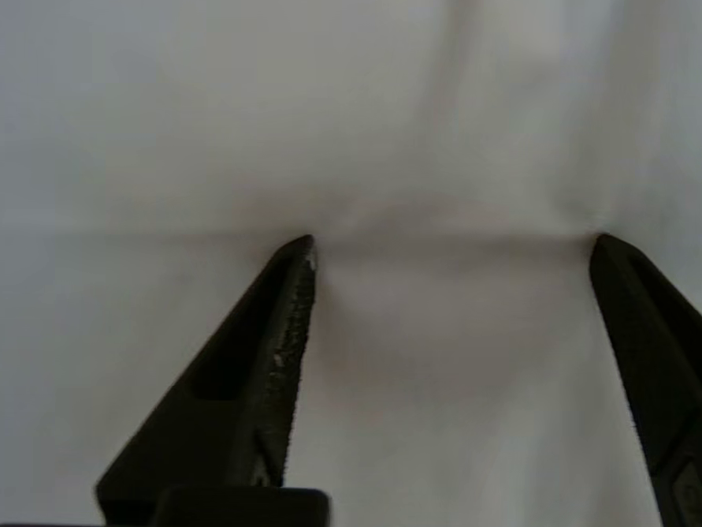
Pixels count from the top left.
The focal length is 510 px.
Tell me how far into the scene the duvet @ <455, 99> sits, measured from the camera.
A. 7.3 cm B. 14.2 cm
B.
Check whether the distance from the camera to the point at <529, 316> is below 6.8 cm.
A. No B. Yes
A.
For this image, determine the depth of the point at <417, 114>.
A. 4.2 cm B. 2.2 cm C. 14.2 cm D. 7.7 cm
C.
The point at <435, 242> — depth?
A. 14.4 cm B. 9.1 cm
A.
